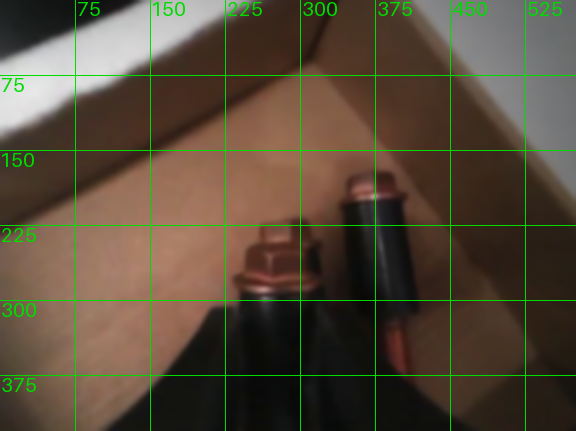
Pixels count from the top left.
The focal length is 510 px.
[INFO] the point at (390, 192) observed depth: 15.1 cm
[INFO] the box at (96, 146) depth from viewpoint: 14.7 cm
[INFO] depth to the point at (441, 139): 15.8 cm
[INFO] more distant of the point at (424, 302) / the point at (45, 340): The point at (424, 302)
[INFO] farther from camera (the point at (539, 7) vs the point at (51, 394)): The point at (539, 7)
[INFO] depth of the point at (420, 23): 14.0 cm
